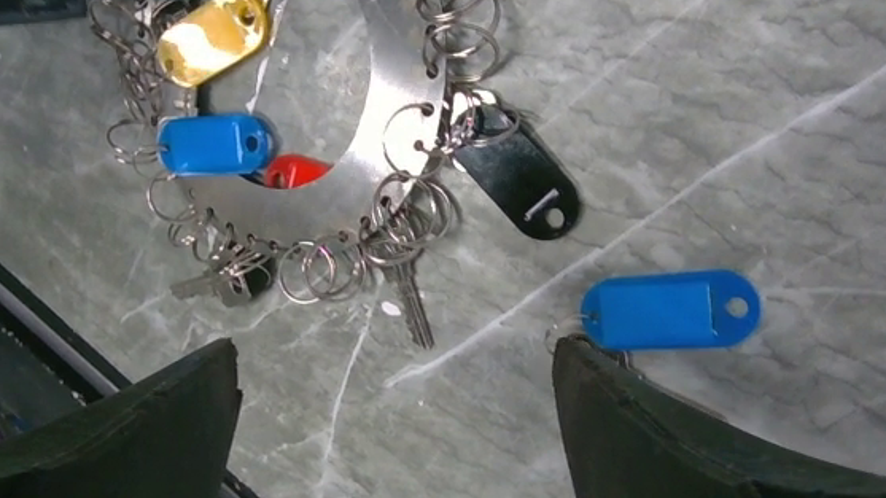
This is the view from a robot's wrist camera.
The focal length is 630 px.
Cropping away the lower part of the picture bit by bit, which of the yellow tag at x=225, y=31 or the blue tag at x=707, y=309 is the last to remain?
The yellow tag
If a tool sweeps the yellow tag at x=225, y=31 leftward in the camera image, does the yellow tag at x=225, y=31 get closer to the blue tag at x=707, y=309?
No
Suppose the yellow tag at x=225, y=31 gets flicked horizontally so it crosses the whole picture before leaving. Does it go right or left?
Right
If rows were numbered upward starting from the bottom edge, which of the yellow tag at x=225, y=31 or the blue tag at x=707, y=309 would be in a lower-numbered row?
The blue tag
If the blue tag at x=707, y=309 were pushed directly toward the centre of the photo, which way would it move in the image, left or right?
Left
